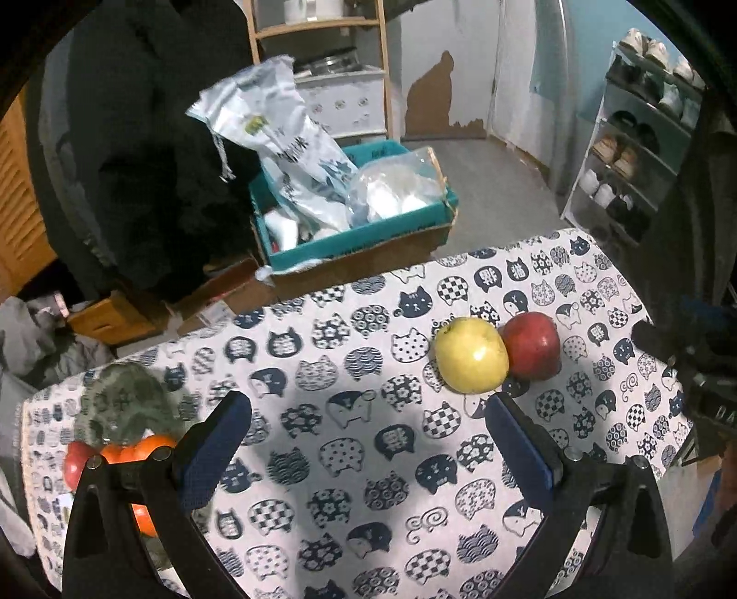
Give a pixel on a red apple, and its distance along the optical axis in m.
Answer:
[532,344], 0.240 m

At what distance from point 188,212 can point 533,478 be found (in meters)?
0.62

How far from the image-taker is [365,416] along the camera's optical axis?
0.848ft

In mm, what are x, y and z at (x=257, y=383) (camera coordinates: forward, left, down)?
(266, 110, 73)

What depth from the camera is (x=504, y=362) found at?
0.788 feet

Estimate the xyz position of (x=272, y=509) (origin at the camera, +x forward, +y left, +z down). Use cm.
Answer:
(19.4, 8.3, 17.5)

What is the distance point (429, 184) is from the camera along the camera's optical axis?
45.7 centimetres

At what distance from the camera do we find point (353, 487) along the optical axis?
220mm

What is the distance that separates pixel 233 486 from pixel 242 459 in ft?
0.10

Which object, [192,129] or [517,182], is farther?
[517,182]

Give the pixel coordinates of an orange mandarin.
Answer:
(148, 449)

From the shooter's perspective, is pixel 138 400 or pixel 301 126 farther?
pixel 301 126

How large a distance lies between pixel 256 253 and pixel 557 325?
2.242 feet

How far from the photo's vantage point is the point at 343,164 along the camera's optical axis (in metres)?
0.52

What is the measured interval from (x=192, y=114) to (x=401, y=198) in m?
0.38

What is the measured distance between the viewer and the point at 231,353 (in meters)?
0.28

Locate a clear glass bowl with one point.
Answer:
(122, 406)

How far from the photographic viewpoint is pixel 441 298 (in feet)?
1.06

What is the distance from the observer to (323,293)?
1.047ft

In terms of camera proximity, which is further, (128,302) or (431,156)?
(128,302)
